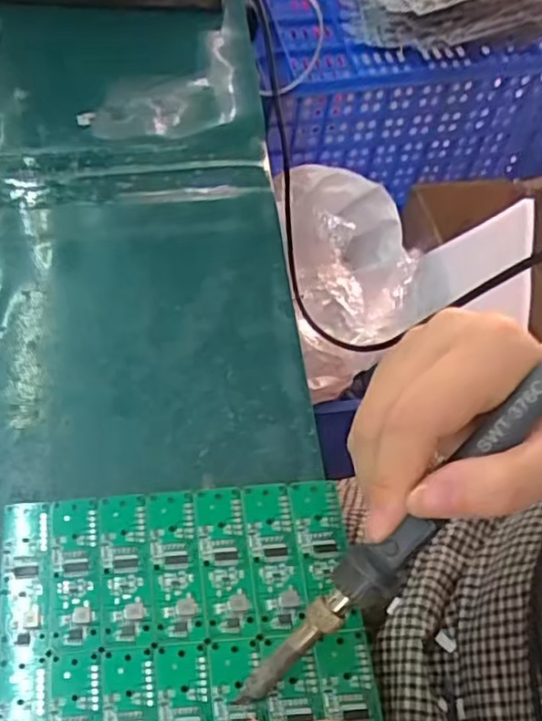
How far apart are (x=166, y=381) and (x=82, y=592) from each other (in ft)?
0.403

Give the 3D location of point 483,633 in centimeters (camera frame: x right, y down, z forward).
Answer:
(11.6, 15.1, 34.6)

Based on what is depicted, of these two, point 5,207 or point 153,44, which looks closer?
point 5,207

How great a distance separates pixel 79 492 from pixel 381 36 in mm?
1028

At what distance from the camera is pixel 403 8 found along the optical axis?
106.0 centimetres

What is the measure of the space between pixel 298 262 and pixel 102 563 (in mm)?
716

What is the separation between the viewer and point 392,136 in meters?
1.172

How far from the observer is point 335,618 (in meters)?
0.221

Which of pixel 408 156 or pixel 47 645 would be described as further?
pixel 408 156

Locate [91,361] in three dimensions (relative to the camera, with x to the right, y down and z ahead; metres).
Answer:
(-0.096, 0.002, 0.336)

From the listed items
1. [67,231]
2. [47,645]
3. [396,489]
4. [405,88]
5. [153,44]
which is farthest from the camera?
[405,88]

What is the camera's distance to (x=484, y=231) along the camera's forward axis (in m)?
0.951

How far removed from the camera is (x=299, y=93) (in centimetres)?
106.3

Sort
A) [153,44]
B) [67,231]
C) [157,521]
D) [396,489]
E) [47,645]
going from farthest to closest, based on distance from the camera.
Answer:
1. [153,44]
2. [67,231]
3. [157,521]
4. [47,645]
5. [396,489]

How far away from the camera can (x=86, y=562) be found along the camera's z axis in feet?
0.838

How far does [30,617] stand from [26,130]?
324 millimetres

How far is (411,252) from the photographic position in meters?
1.042

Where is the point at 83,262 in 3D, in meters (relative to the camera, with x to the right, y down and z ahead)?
(-0.110, -0.054, 0.378)

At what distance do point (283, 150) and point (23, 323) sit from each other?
841 mm

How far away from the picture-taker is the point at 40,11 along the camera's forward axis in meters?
0.515

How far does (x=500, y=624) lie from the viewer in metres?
0.340

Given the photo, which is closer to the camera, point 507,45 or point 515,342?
point 515,342

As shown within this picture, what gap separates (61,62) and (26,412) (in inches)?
11.28
